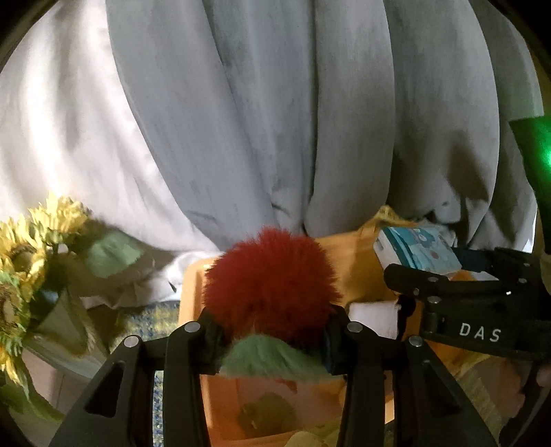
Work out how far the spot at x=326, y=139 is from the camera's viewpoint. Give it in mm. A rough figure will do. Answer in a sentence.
The spot at x=326, y=139 is at a depth of 211 millimetres.
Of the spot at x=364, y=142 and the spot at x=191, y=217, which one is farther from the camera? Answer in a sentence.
Depth comparison of the spot at x=191, y=217 and the spot at x=364, y=142: the farther is the spot at x=191, y=217.
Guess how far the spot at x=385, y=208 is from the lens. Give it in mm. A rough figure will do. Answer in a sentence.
From the viewpoint of this photo, the spot at x=385, y=208 is 226 millimetres away.
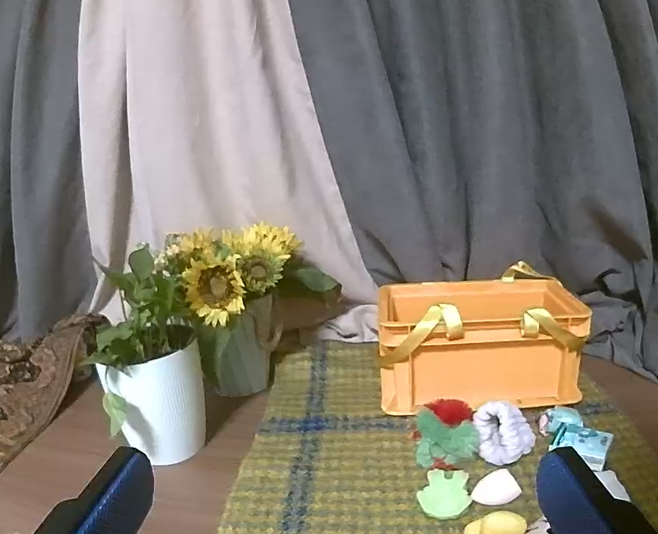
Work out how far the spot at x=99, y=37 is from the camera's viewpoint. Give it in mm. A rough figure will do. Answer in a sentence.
The spot at x=99, y=37 is at a depth of 747 millimetres.
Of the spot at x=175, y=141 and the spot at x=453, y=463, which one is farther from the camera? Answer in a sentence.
Depth comparison of the spot at x=453, y=463 and the spot at x=175, y=141: the farther is the spot at x=175, y=141.
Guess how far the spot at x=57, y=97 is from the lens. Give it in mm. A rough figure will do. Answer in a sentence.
From the viewpoint of this photo, the spot at x=57, y=97 is 790 millimetres away.
